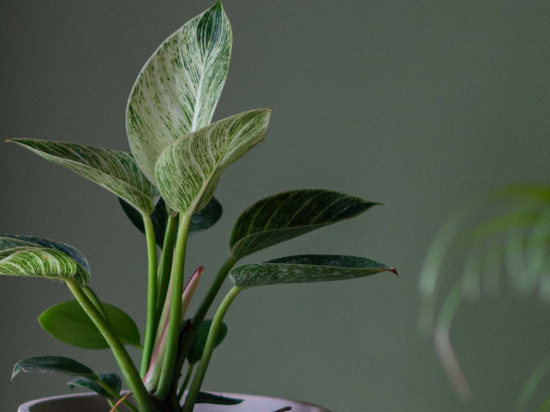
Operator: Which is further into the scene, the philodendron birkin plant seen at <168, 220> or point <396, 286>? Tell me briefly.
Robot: My answer is point <396, 286>.
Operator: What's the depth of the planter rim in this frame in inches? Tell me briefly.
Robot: 35.4 inches or so.
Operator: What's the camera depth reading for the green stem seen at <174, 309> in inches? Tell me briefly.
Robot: I'd say 31.8 inches.
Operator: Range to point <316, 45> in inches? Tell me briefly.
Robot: Roughly 42.7 inches from the viewpoint.
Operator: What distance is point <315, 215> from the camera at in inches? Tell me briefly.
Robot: 32.1 inches, roughly.
